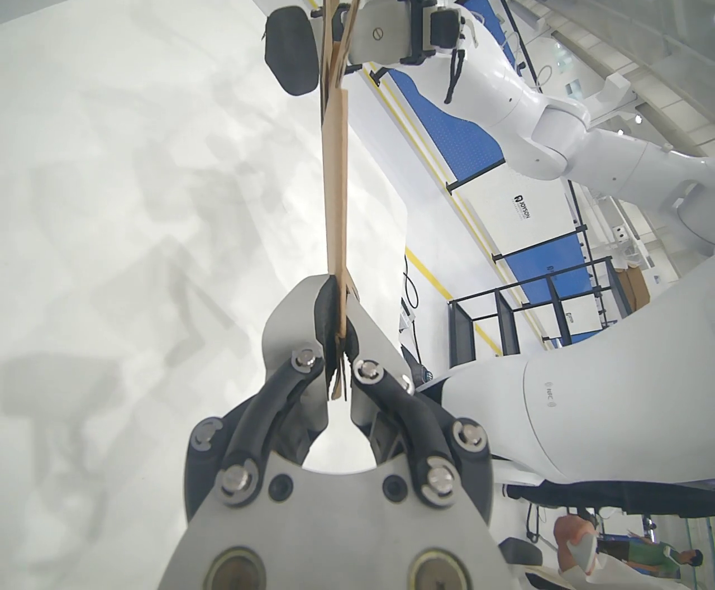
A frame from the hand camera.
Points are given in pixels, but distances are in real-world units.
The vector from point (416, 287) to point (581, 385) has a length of 163.9 centimeters.
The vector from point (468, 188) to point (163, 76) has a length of 360.8 centimeters.
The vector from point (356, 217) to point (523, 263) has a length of 384.1 centimeters.
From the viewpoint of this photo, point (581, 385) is 36.7 centimeters away.
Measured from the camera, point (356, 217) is 50.3 centimeters away.
